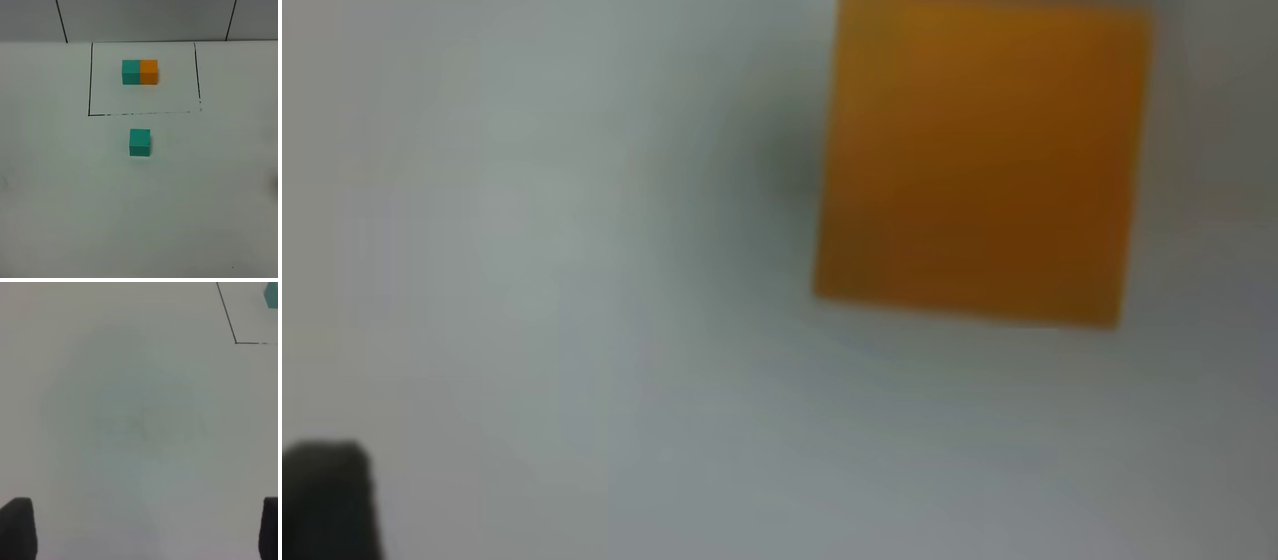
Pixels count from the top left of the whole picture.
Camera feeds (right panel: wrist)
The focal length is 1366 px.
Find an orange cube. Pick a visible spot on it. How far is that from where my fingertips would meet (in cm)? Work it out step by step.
Where the fingertips would meet: pixel (802, 490), depth ≈ 12.0 cm
Orange cube: pixel (984, 156), depth ≈ 17.4 cm
Ahead = object depth - fingertip depth = 17.4 - 12.0 = 5.4 cm
Right of the fingertips ≈ 2.4 cm
Down from the fingertips ≈ -2.9 cm
Straight-line distance = sqrt(ahead^2 + right^2 + down^2) = sqrt(5.4^2 + 2.4^2 + (-2.9)^2) = 6.6 cm
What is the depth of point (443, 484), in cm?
21.9
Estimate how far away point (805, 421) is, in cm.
21.4
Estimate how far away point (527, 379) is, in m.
0.216
